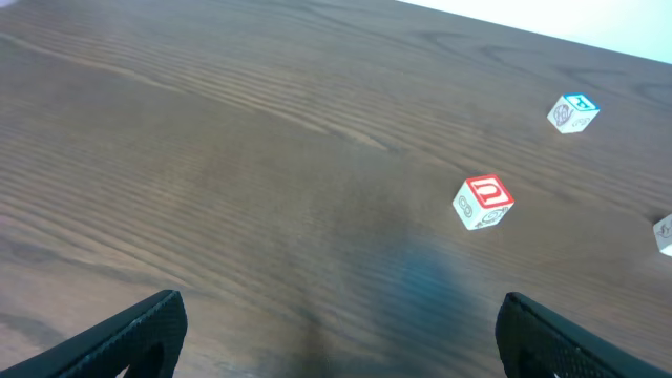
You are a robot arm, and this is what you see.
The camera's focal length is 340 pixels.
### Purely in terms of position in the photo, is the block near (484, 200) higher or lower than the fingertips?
higher

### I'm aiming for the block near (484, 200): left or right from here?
right

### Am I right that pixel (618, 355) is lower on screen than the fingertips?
yes

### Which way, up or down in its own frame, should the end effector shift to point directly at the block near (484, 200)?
down

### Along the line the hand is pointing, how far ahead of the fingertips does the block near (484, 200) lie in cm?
16.3

